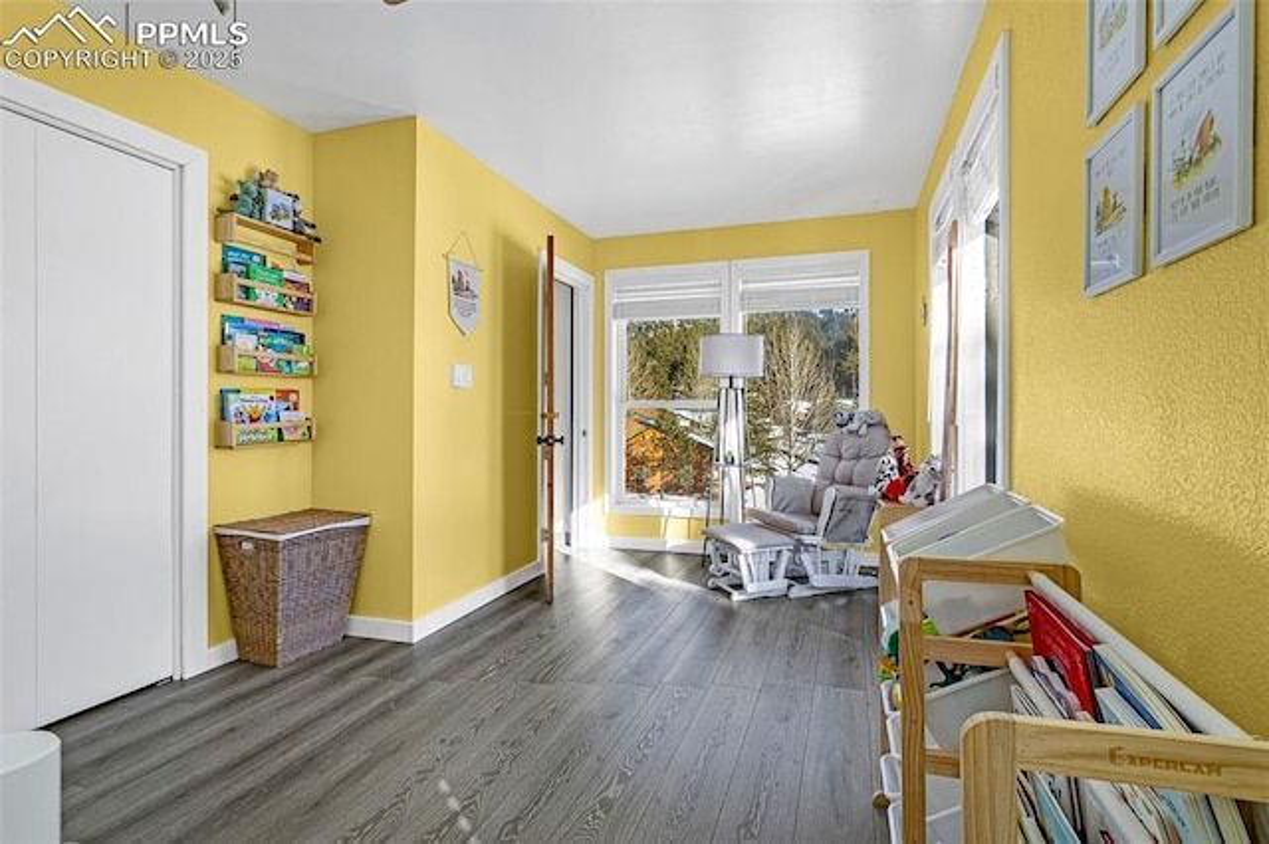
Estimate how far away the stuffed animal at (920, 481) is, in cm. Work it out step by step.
Opposite edges: (938, 457), (913, 506)
Physical size ≈ 23.2 cm
Size in the image = √((938 − 913)² + (506 − 457)²) = 55 px
Focal length ≈ 680 px
Distance from the camera = focal length × physical size ÷ size in the image = 680 × 23.2 ÷ 55 = 286.8 cm
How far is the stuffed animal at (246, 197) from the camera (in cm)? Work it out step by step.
Opposite edges: (246, 179), (246, 217)
Physical size ≈ 17.0 cm
Size in the image = 217 − 179 = 38 px
Distance from the camera = focal length × physical size ÷ size in the image = 680 × 17.0 ÷ 38 = 304.2 cm
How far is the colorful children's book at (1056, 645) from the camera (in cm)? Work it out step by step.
Opposite edges: (1028, 589), (1097, 717)
Physical size ≈ 22.4 cm
Size in the image = √((1097 − 1028)² + (717 − 589)²) = 145 px
Distance from the camera = focal length × physical size ÷ size in the image = 680 × 22.4 ÷ 145 = 105.0 cm
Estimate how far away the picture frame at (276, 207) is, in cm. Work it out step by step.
Opposite edges: (278, 189), (278, 227)
Physical size ≈ 17.9 cm
Size in the image = 227 − 189 = 38 px
Distance from the camera = focal length × physical size ÷ size in the image = 680 × 17.9 ÷ 38 = 320.3 cm
